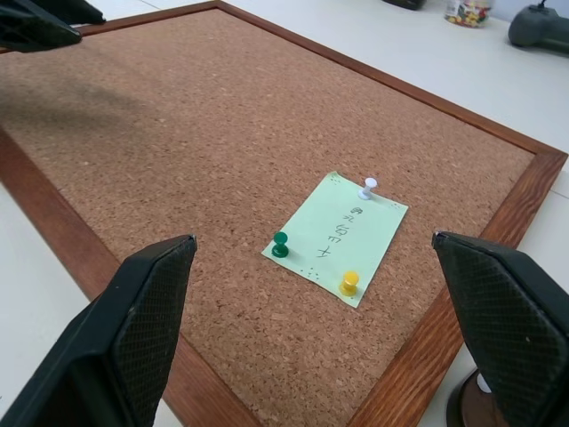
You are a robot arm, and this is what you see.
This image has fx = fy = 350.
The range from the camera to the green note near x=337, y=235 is 18.1 centimeters.
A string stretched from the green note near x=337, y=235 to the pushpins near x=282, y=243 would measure 3.5 centimeters.
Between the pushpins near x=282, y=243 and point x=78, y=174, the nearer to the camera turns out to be the pushpins near x=282, y=243.
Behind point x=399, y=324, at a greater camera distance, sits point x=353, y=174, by 6.7 centimeters.
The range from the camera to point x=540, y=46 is 43.4 centimeters.
